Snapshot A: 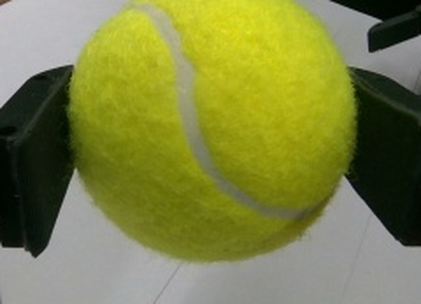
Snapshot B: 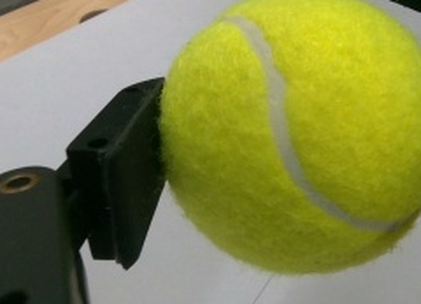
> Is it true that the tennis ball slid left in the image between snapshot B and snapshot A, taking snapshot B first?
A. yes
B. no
A
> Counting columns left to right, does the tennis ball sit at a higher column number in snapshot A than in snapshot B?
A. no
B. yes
A
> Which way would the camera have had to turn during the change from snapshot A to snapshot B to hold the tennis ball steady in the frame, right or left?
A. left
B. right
B
